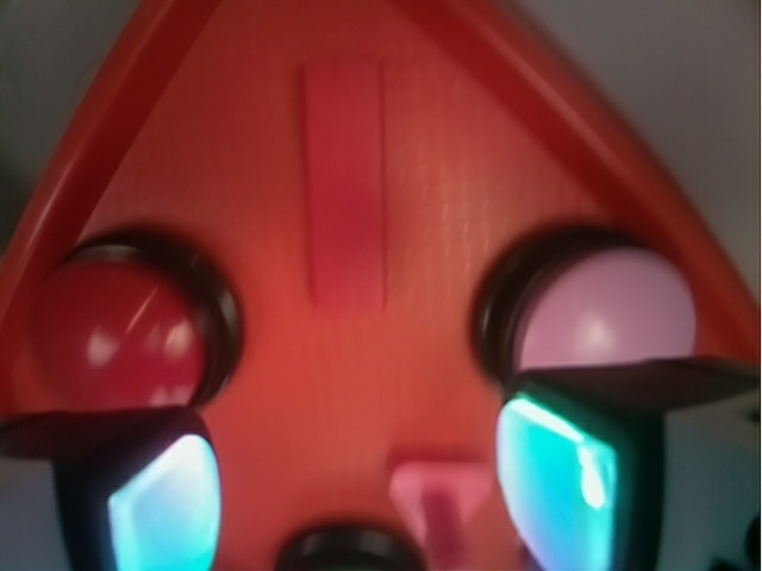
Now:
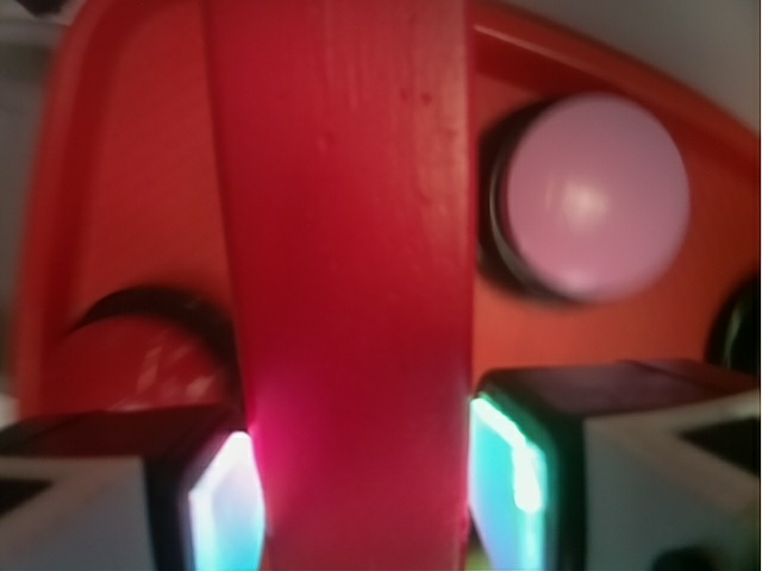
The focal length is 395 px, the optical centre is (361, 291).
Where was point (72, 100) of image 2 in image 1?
[147, 47]
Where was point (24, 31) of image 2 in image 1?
out of view
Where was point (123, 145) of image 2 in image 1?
[182, 111]
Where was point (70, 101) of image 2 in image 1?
[145, 48]
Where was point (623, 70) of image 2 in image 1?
[671, 244]
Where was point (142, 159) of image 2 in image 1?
[196, 133]
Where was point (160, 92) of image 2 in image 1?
[239, 75]
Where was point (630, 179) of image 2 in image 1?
[627, 357]
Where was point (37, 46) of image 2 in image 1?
out of view
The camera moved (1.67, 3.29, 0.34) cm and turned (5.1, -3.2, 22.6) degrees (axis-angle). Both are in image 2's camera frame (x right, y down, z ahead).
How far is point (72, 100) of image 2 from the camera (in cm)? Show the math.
In image 1: (147, 47)
Lens distortion: too large to triangulate
Estimated depth ≈ 14.0 cm
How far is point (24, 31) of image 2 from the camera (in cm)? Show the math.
In image 1: out of view, so can't triangulate
Estimated depth ≈ 14.8 cm
